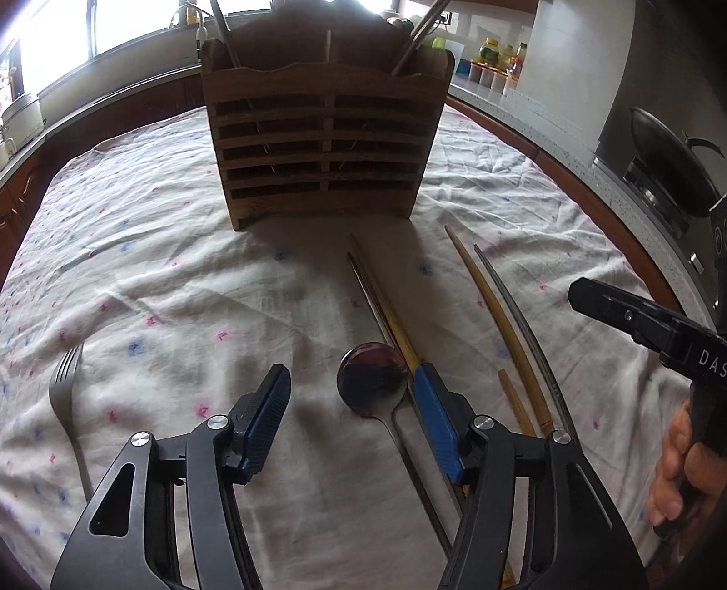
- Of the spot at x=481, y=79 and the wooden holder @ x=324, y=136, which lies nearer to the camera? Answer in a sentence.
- The wooden holder @ x=324, y=136 is the nearer one.
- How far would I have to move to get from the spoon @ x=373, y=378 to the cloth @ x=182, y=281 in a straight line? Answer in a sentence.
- It comes to 0.131 m.
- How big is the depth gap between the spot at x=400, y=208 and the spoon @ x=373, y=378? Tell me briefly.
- About 0.091 m.
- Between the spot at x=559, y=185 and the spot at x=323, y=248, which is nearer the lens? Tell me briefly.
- Should be the spot at x=323, y=248.
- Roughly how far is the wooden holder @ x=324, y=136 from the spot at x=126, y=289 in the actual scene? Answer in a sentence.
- It's about 0.165 m.
